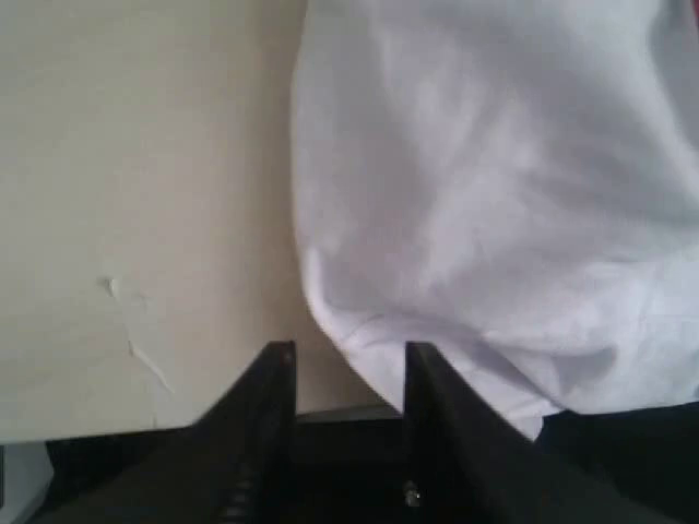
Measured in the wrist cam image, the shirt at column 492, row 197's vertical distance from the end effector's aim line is 1 centimeter up.
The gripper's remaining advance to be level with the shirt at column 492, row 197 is 11 centimeters.
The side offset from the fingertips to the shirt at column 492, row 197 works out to 6 centimeters right.
